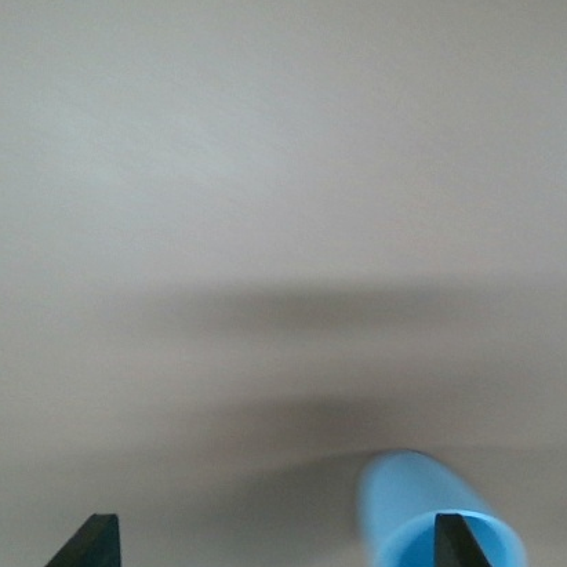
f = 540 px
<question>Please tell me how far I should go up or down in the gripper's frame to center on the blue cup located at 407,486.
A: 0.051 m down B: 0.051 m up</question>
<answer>A</answer>
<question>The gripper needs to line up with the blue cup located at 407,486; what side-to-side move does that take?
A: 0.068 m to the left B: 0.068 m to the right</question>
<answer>B</answer>
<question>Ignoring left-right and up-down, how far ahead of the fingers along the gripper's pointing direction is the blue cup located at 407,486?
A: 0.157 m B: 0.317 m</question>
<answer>A</answer>
